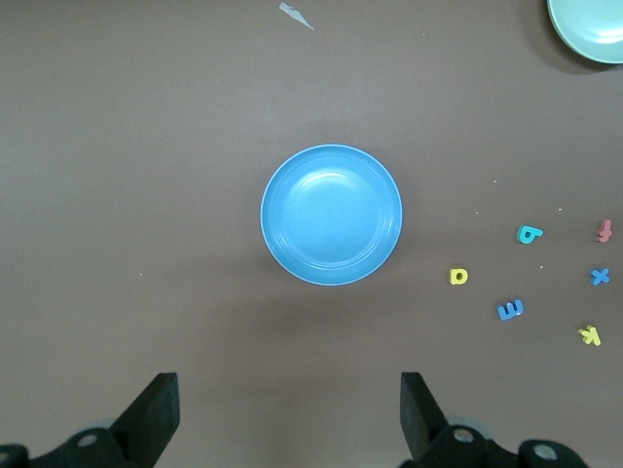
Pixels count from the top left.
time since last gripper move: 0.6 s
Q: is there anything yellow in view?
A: yes, a couple of the small pieces on the right are yellow.
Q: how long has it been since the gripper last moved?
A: it's been 0.6 s since the gripper last moved.
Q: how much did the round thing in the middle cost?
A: can't tell from a photo
Q: fingertips to the blue plate at (331, 215), forward component along the approach axis only?
A: 15.1in
Q: What horizontal-and-vertical displacement aligns the gripper with the blue plate at (331, 215)?
A: 1.3in to the right; 2.4in up
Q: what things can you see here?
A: two plates, small colourful letters, a pale scrap, black gripper fingers
